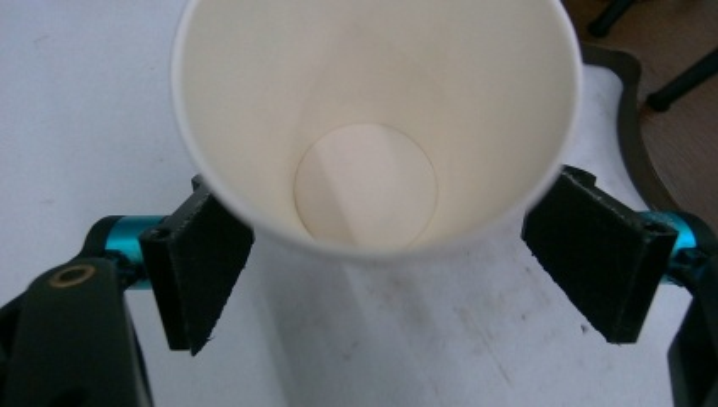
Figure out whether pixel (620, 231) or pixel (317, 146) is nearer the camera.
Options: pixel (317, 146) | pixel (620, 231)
pixel (620, 231)
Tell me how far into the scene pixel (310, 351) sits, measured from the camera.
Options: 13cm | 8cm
13cm
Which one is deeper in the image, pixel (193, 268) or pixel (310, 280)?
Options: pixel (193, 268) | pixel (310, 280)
pixel (310, 280)
